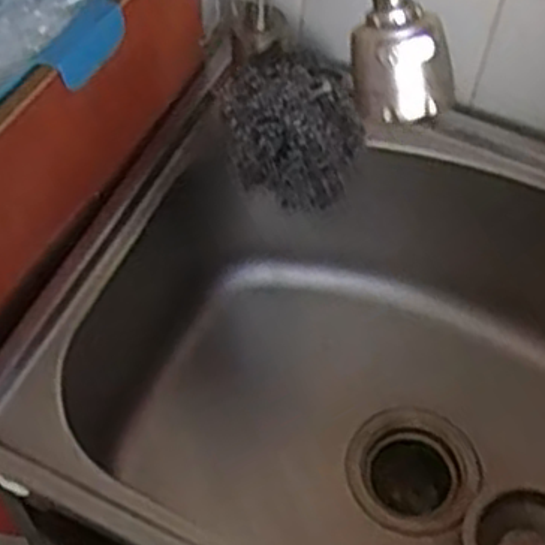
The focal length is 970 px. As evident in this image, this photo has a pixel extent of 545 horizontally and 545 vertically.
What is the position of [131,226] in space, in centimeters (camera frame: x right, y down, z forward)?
(-10.4, -3.4, 71.3)

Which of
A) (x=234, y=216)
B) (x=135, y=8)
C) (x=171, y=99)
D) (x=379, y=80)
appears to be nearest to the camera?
(x=379, y=80)

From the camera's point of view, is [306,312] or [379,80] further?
[306,312]

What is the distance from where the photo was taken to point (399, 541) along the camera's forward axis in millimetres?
791

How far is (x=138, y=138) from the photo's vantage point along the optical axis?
730mm

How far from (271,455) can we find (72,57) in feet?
1.339

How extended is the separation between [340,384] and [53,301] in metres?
0.311

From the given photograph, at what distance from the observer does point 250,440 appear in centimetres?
86.9

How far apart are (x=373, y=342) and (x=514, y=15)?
12.34 inches

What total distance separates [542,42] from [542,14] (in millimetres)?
28

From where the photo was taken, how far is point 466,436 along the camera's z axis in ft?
2.753

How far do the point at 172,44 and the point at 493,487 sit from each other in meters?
0.425

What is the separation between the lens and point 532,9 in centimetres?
70.5

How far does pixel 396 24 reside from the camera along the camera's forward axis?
476 mm

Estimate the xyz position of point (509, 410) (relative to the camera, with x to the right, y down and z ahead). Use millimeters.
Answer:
(204, 120, 856)

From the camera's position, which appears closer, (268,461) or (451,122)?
(451,122)

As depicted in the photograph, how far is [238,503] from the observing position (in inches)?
33.35

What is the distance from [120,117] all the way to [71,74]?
7.8 cm

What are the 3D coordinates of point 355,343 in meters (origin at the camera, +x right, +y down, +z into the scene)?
(0.074, 0.064, 0.881)

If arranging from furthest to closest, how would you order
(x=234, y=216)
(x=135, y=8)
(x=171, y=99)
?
(x=234, y=216)
(x=171, y=99)
(x=135, y=8)

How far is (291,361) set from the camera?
34.53 inches

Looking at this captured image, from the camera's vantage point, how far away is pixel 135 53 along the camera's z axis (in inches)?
26.39

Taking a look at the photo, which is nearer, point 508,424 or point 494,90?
point 494,90
